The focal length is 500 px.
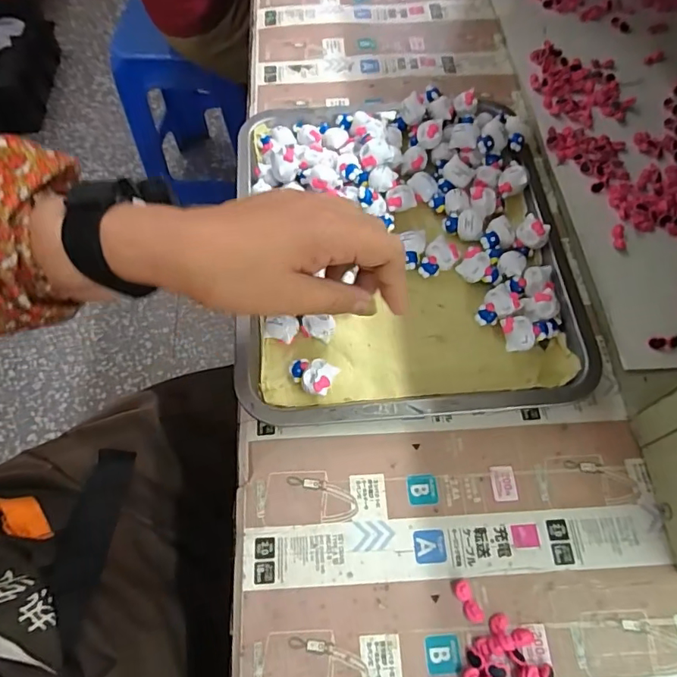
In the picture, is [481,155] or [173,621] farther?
[481,155]

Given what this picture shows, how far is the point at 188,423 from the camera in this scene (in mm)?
496

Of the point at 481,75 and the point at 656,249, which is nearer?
the point at 656,249

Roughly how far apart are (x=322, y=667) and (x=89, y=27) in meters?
2.23

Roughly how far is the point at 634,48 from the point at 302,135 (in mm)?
380

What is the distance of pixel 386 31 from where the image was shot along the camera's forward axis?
581mm

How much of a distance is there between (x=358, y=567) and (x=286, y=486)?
7.0 centimetres

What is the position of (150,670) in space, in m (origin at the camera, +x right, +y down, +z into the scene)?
(-0.123, 0.218, 0.324)

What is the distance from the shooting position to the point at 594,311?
397mm

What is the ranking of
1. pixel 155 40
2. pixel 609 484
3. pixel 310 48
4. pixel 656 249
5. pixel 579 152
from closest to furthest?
pixel 609 484 → pixel 656 249 → pixel 579 152 → pixel 310 48 → pixel 155 40

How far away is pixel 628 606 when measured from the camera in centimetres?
30.2

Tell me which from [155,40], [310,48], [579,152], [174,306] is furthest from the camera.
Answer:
[174,306]

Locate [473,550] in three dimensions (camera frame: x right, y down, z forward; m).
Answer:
(0.087, 0.136, 0.318)

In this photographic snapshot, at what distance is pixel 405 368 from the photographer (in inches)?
14.85

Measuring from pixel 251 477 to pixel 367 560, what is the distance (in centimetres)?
9.5

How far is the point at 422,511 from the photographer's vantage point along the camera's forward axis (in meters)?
0.33

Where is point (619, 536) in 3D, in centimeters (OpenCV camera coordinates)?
(18.3, 12.9, 32.2)

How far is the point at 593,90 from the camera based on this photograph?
1.660ft

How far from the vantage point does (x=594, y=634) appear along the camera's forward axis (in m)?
0.30

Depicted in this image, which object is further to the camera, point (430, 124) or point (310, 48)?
point (310, 48)

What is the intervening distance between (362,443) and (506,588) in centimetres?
12.7

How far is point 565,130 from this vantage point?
473 millimetres

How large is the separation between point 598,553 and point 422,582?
0.12 metres
